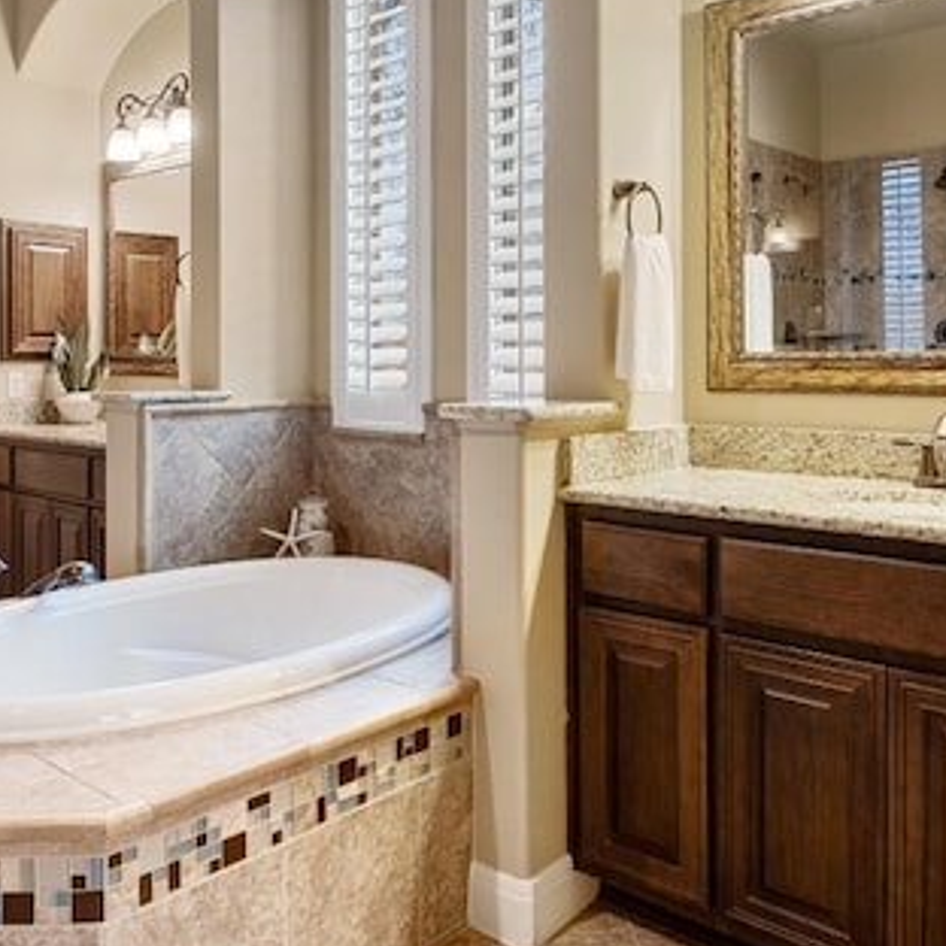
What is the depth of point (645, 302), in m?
2.17
